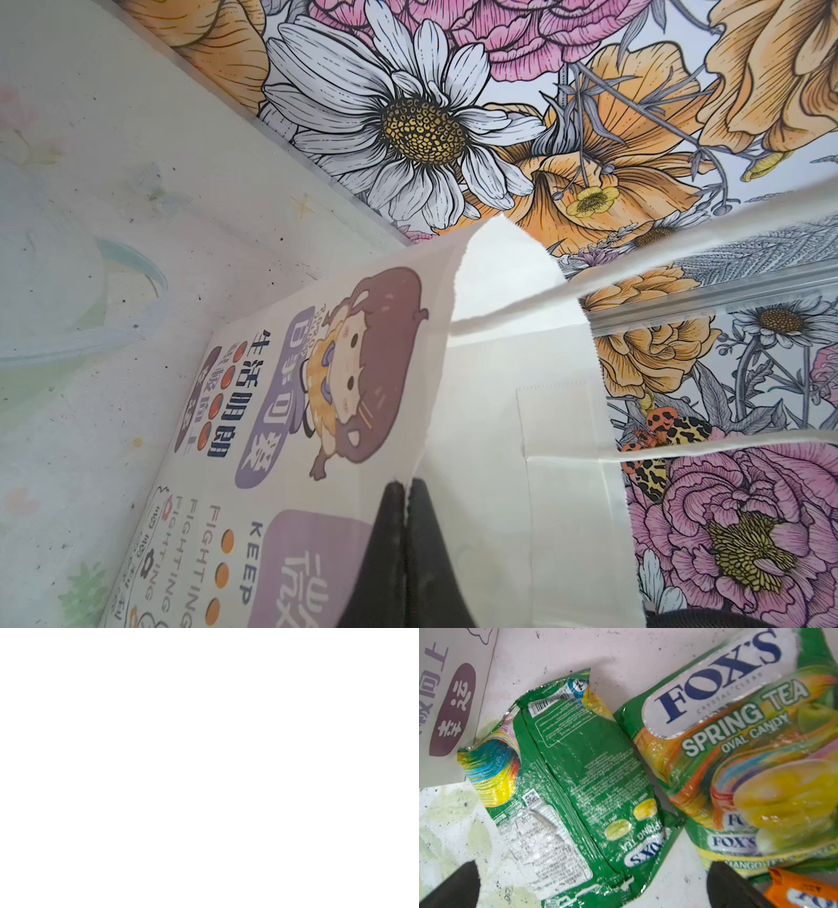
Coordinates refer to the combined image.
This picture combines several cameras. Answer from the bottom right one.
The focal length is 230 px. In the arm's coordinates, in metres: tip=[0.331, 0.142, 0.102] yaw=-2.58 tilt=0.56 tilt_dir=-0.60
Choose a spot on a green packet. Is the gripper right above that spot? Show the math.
Green packet: at (572, 791)
Where the gripper would land: (617, 825)
Gap right in the picture ≈ -0.030 m
Gap up in the picture ≈ 0.020 m
Picture right, in the arm's axes = (cos(yaw), sin(yaw)) = (cos(-2.58), sin(-2.58)) = (-0.846, -0.533)
Picture up, in the arm's axes = (-sin(yaw), cos(yaw)) = (0.533, -0.846)
Move = gap right × picture right + gap up × picture up = -0.030 × (-0.846, -0.533) + 0.020 × (0.533, -0.846) = (0.036, -0.001) m
Goal = tip + move = (0.331, 0.142) + (0.036, -0.001) = (0.367, 0.141) m
Distance to move = √(0.036² + (-0.001)²) = 0.036 m
Lined up (within 0.02 m)? 0.036 ≥ 0.02, so no
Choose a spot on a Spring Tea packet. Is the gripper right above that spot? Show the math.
Spring Tea packet: at (754, 744)
Where the gripper would land: (617, 825)
Gap right in the picture ≈ 0.078 m
Gap up in the picture ≈ 0.050 m
Picture right, in the arm's axes = (cos(yaw), sin(yaw)) = (cos(-2.58), sin(-2.58)) = (-0.846, -0.533)
Picture up, in the arm's axes = (-sin(yaw), cos(yaw)) = (0.533, -0.846)
Move = gap right × picture right + gap up × picture up = 0.078 × (-0.846, -0.533) + 0.050 × (0.533, -0.846) = (-0.039, -0.084) m
Goal = tip + move = (0.331, 0.142) + (-0.039, -0.084) = (0.292, 0.058) m
Distance to move = √((-0.039)² + (-0.084)²) = 0.093 m
Lined up (within 0.02 m)? 0.093 ≥ 0.02, so no
